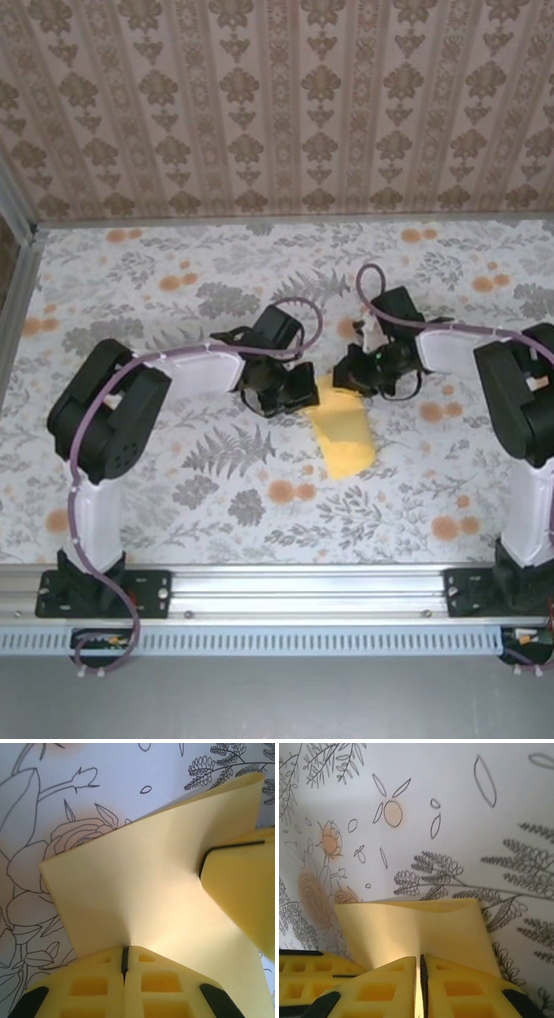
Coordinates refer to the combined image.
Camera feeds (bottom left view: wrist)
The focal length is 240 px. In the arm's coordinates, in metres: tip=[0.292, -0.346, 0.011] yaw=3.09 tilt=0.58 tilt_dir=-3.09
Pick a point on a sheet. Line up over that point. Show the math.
Sheet: at (146, 894)
Where the gripper would land: (123, 958)
Gap right in the image ≈ 0.011 m
Gap up in the image ≈ 0.026 m
Image right, in the arm's axes = (cos(yaw), sin(yaw)) = (cos(3.09), sin(3.09)) = (-0.999, 0.052)
Image up, in the arm's axes = (-sin(yaw), cos(yaw)) = (-0.052, -0.999)
Move = gap right · image right + gap up · image up = 0.011 · (-0.999, 0.052) + 0.026 · (-0.052, -0.999) = (-0.012, -0.025) m
New position = tip + move = (0.292, -0.346) + (-0.012, -0.025) = (0.280, -0.371) m
Length of the move = √((-0.012)² + (-0.025)²) = 0.028 m
Already lined up (within 0.02 m)? 0.028 ≥ 0.02, so no
